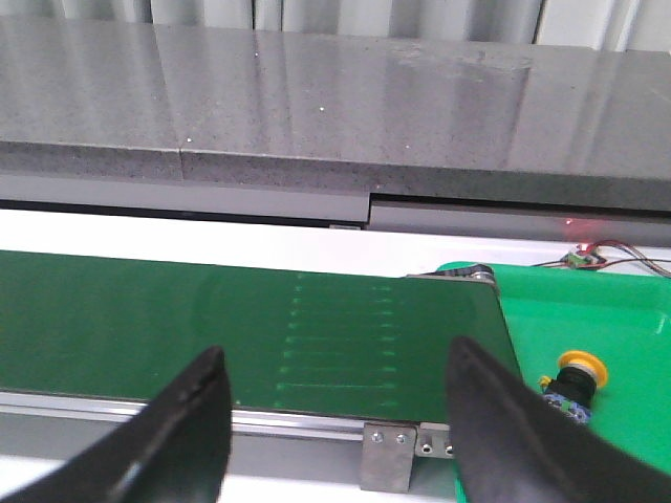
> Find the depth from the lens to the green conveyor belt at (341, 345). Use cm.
38 centimeters
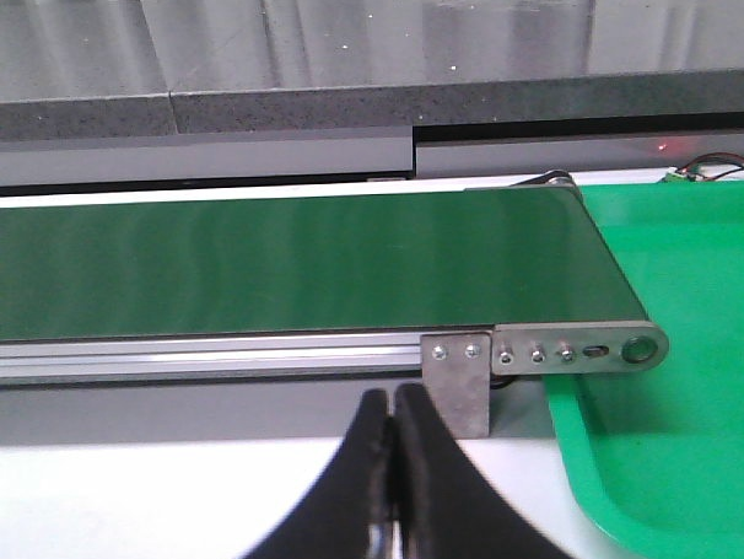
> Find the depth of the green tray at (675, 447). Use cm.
30 centimeters
